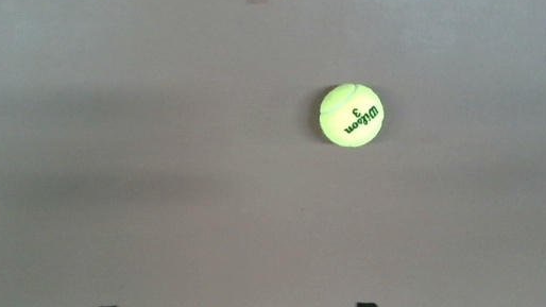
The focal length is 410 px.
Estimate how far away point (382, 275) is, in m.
0.54
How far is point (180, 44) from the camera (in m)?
0.46
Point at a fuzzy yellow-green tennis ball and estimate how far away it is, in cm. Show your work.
Location: (351, 112)
Endpoints: (320, 115), (384, 115)
Size in pixels = 384 - 320 = 64 px
Real size: about 6.6 cm
Distance = focal length * real size / size in pixels = 410 * 6.6 / 64 = 42.3 cm
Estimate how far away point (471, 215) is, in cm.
51.9
